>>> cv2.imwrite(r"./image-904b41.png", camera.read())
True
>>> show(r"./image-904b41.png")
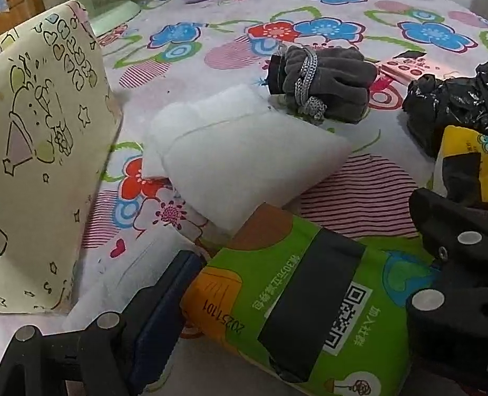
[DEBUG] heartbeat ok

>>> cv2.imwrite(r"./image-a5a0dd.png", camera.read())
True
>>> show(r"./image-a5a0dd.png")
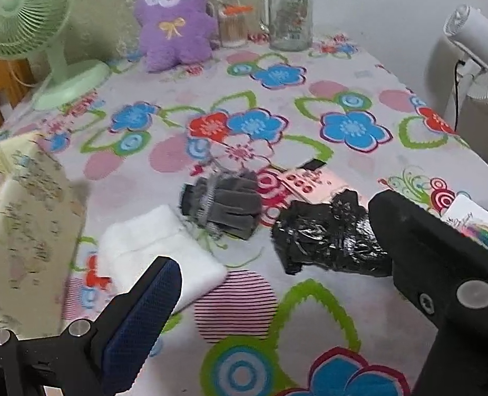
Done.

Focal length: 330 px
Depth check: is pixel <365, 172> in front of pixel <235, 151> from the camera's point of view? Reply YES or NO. YES
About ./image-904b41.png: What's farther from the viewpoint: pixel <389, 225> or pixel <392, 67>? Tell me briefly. Pixel <392, 67>.
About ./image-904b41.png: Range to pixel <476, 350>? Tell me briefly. About 1.9 inches.
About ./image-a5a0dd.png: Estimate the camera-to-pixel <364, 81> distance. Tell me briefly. 16.6 inches, roughly.
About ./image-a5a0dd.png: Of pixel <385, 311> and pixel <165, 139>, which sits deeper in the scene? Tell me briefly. Pixel <165, 139> sits farther back.
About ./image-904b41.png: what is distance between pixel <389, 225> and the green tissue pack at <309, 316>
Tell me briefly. ~2.5 inches
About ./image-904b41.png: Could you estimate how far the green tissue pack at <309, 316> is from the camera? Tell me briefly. About 3.4 inches.
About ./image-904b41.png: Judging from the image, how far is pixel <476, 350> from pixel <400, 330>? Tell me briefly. It's about 1.2 inches.
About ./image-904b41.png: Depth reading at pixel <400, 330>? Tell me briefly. The camera is 3.0 inches from pixel <400, 330>.
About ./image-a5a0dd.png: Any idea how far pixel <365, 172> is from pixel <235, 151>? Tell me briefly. Approximately 5.3 inches.
